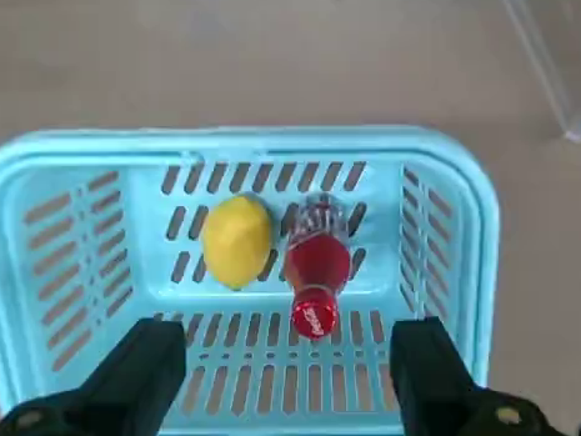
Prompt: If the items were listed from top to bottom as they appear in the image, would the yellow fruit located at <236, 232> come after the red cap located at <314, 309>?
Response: No.

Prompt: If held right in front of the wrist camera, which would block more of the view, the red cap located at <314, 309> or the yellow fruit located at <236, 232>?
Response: The yellow fruit.

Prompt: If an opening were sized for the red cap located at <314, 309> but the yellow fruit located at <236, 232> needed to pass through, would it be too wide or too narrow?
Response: Too narrow.

